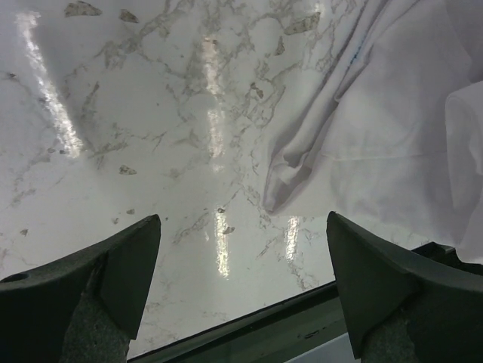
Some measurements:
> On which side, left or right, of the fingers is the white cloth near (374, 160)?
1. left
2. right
2.
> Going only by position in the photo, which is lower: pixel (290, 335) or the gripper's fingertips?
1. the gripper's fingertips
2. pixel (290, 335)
2.
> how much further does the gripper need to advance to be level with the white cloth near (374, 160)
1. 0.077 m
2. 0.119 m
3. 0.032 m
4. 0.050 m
2.
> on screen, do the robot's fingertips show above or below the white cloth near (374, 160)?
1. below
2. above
1.
